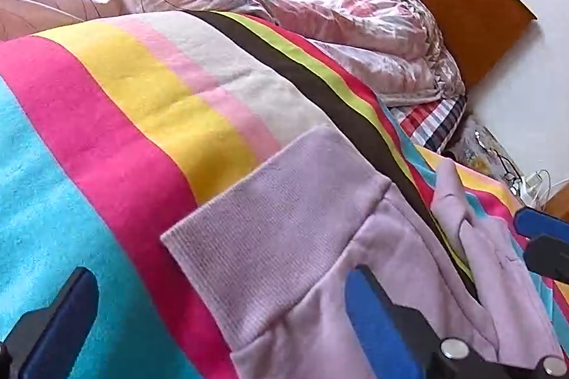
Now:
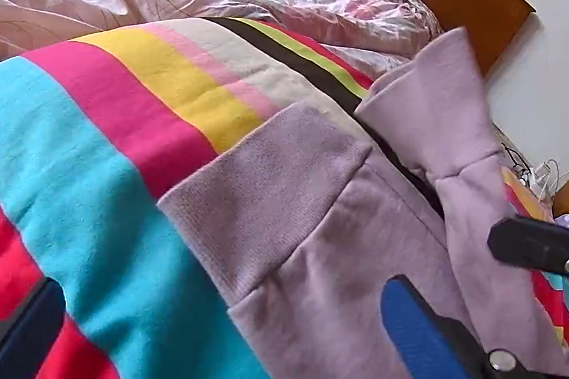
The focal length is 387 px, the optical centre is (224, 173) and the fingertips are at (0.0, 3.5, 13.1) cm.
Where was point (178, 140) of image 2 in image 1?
[139, 161]
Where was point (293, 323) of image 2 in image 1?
[300, 370]
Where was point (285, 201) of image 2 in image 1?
[301, 237]
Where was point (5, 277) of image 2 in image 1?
out of view
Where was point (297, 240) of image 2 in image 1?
[312, 281]
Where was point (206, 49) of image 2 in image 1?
[183, 48]
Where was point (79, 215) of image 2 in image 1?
[18, 253]
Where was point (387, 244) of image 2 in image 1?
[405, 284]
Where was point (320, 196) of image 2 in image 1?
[338, 232]
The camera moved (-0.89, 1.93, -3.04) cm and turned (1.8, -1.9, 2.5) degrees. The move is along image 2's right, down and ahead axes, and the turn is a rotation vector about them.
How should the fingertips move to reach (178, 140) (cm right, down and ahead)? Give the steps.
Same point in image 1: (139, 161)
Lens distortion: small
Corrected for the turn = (139, 161) rotated by (-1.8, 1.9, -2.5) degrees = (152, 177)
Disparity in y = 177 − 140 = 37 px
Pixels from centre = 177 − 173 = 4 px
Depth = (focal length × move down − pixels from centre × move ahead) / disparity = (387 × 1.93 − 4 × (-3.04)) / 37 = (746.91 − (-12.16)) / 37 = 759.07 / 37 = 20.5 cm
Right of the camera = (x − centre x) × depth / focal length = (178 − 224) × 20.5 / 387 = -2.4 cm
Down from the camera = (y − centre y) × depth / focal length = (140 − 173) × 20.5 / 387 = -1.7 cm
Offset = (right, down, depth) − fingertips = (-2.4, -1.7, 20.5) − (0.0, 3.5, 13.1) = (-2.4, -5.2, 7.4) cm
Is that point where the fingertips would close? no
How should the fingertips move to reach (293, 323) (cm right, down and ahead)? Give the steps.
Same point in image 1: (300, 370)
Lens distortion: too large to triangulate
Estimated depth ≈ 16.2 cm
Right of the camera ≈ 3.1 cm
Down from the camera ≈ 6.8 cm
Offset = (right, down, depth) − fingertips = (3.1, 6.8, 16.2) − (0.0, 3.5, 13.1) = (3.1, 3.3, 3.1) cm
Is that point where the fingertips would close? no
